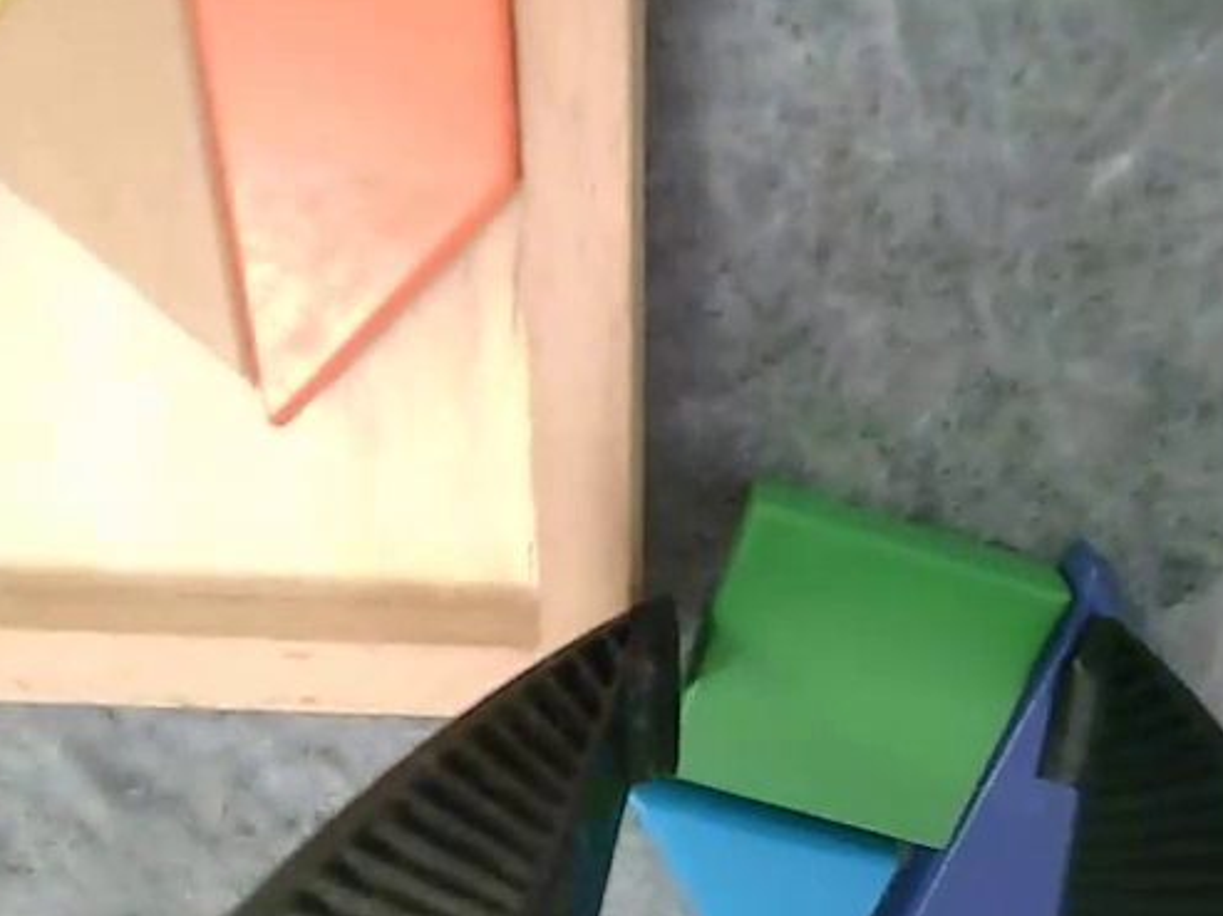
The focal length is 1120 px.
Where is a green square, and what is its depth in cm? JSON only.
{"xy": [871, 641], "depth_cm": 12.6}
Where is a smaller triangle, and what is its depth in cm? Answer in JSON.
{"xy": [785, 884], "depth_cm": 14.1}
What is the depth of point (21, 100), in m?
0.106
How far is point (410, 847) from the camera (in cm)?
9.1
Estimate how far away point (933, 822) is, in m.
0.137
